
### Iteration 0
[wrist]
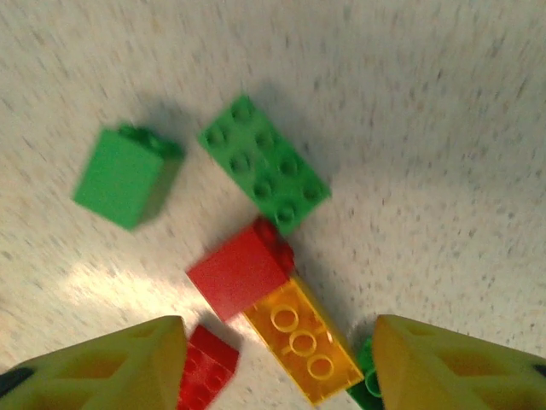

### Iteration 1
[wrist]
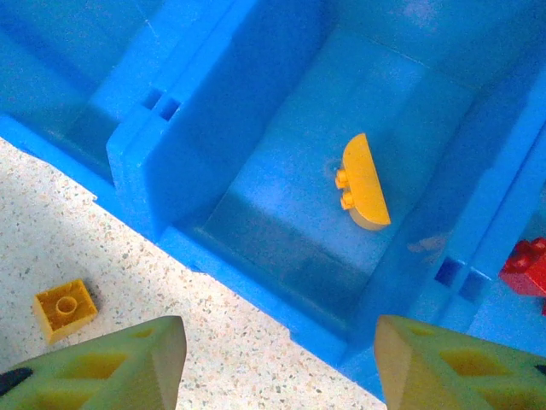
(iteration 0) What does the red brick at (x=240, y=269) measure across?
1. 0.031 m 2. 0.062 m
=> 1.
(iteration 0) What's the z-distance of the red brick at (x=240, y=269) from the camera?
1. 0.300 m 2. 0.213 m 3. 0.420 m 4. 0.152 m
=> 4.
